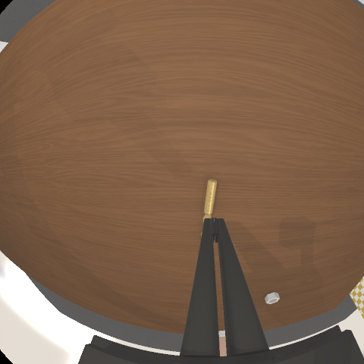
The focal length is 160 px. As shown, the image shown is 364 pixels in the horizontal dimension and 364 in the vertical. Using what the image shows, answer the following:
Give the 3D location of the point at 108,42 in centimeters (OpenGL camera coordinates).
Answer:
(-9.4, 16.3, -13.2)

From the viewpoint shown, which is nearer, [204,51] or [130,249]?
[204,51]

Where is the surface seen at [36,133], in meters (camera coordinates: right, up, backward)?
(-0.244, 0.078, -0.187)

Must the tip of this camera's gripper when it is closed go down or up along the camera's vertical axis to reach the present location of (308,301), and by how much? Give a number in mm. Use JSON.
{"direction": "down", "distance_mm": 281}

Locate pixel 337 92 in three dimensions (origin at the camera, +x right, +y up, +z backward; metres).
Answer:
(0.183, 0.112, -0.110)

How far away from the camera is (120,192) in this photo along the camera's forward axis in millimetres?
195

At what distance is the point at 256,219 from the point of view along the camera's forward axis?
18.3 centimetres

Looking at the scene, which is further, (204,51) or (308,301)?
(308,301)

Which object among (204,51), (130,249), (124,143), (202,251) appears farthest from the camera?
(130,249)

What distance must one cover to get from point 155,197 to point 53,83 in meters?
0.23

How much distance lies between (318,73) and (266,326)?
0.61 metres

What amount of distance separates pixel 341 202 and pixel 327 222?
0.04 metres

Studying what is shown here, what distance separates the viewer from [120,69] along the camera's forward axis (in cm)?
14.4

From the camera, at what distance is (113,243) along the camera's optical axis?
0.757 feet

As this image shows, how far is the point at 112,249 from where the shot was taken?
0.777 ft

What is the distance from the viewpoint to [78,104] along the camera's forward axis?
6.43 inches

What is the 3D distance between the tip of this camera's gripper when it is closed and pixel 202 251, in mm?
46

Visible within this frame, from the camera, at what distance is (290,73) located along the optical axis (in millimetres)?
119

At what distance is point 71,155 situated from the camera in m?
0.19

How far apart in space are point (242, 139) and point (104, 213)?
19.9cm

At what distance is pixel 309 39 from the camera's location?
9.4 centimetres

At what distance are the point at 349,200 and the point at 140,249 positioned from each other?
1.081 ft

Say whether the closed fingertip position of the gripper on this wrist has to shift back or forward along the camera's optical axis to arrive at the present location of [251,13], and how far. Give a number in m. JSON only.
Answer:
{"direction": "back", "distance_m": 0.039}

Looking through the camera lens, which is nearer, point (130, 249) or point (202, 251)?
point (202, 251)

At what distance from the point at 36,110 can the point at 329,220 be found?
48.9 centimetres

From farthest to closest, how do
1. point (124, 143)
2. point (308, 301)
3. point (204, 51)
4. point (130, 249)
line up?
point (308, 301)
point (130, 249)
point (124, 143)
point (204, 51)

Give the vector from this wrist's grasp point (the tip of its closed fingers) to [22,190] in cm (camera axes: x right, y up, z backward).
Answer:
(-37.5, 1.9, -10.0)
